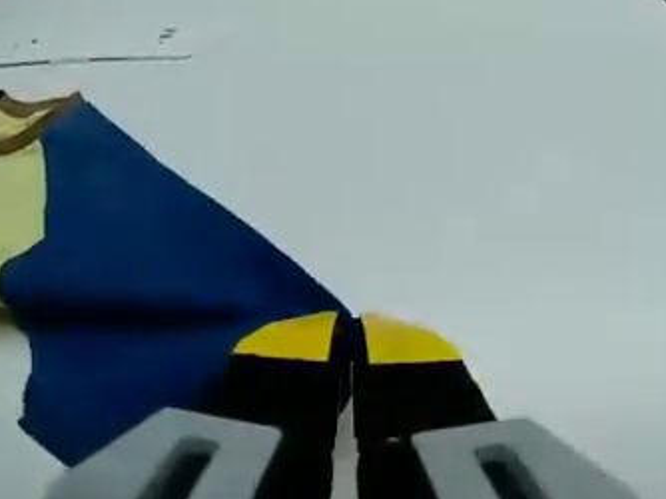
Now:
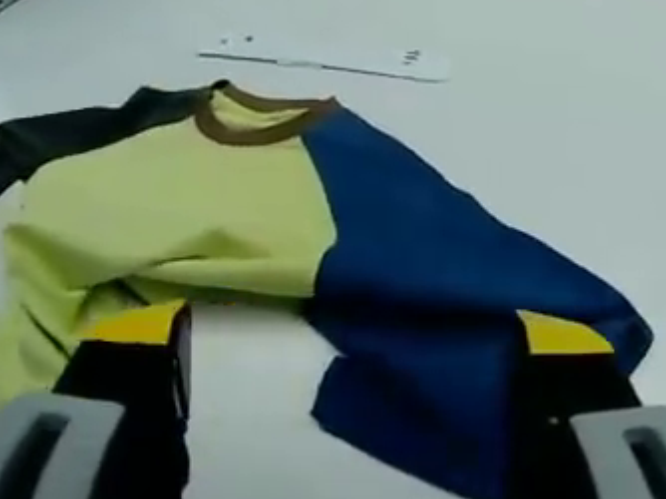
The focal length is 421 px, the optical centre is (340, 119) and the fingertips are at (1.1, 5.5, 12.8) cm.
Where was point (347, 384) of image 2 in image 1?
[46, 391]
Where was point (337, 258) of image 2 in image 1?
[26, 263]
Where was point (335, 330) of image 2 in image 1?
[35, 338]
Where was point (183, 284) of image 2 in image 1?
out of view
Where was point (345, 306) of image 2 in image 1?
[39, 312]
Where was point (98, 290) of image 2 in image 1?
out of view
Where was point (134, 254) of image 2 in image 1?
out of view
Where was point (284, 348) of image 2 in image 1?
[4, 357]
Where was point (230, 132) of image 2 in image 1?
out of view
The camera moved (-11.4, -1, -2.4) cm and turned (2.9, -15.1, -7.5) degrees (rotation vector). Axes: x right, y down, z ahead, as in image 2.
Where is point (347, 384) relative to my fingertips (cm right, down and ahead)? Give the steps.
Same point in image 1: (46, 391)
Lens distortion: too large to triangulate
Depth ≈ 16.5 cm
Right of the camera ≈ 0.3 cm
Down from the camera ≈ 12.1 cm
Offset = (right, down, depth) − fingertips = (0.3, 12.1, 16.5) − (1.1, 5.5, 12.8) = (-0.8, 6.6, 3.7) cm
Would the fingertips close on that exact spot? no
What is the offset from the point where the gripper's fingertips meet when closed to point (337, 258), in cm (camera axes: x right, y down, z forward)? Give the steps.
Same point in image 1: (26, 263)
Lens distortion: too large to triangulate
Depth ≈ 20.2 cm
Right of the camera ≈ -0.1 cm
Down from the camera ≈ 6.9 cm
Offset = (right, down, depth) − fingertips = (-0.1, 6.9, 20.2) − (1.1, 5.5, 12.8) = (-1.2, 1.4, 7.4) cm
Would the fingertips close on that exact spot? no
